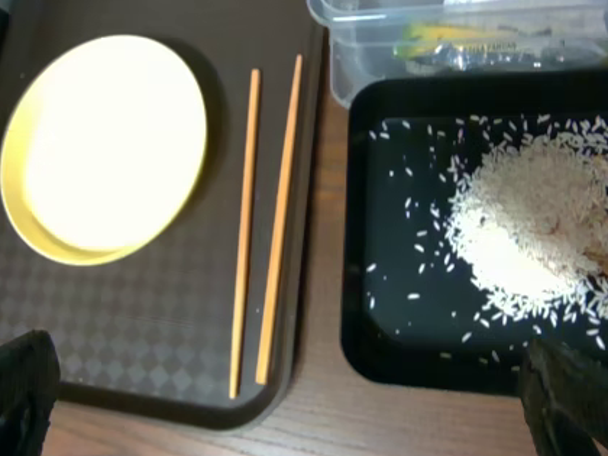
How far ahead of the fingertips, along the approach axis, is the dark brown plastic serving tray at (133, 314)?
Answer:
about 0.207 meters
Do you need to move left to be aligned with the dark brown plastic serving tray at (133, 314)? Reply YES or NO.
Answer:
YES
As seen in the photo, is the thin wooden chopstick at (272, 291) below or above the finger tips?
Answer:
above
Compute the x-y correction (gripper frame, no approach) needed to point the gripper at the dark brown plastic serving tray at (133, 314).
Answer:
left 0.111 meters, down 0.147 meters
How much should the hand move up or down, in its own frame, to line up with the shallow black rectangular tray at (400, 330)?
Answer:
down 0.126 meters
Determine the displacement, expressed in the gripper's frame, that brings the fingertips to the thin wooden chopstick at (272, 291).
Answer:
left 0.008 meters, down 0.115 meters, forward 0.193 meters
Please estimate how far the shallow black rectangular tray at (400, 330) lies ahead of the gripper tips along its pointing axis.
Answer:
about 0.166 meters
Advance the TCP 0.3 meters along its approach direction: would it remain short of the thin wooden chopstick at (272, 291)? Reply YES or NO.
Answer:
NO
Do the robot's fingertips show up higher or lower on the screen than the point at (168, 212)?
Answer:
lower
